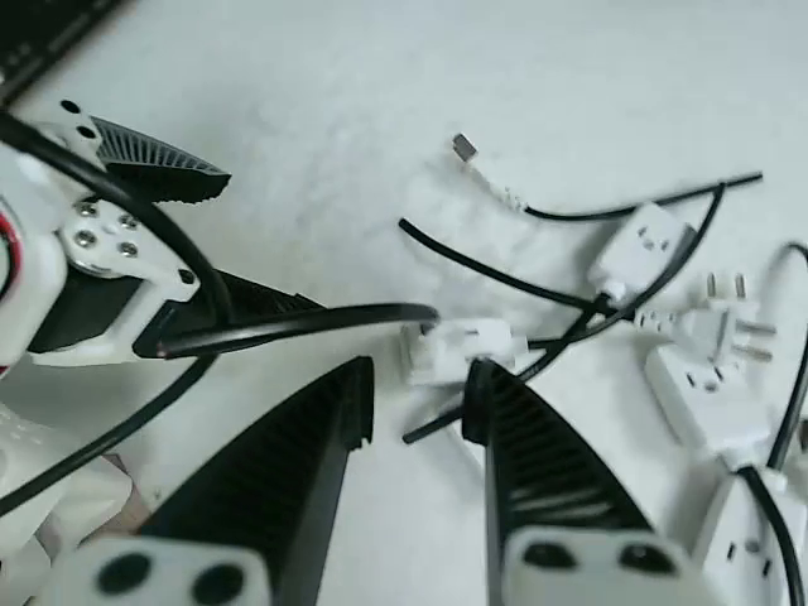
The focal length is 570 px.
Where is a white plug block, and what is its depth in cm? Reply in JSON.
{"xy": [638, 253], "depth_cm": 26.3}
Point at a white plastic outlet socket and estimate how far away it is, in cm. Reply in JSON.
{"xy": [736, 552], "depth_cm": 20.8}
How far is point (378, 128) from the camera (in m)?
0.338
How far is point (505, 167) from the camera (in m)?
0.317
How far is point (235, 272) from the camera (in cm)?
29.9
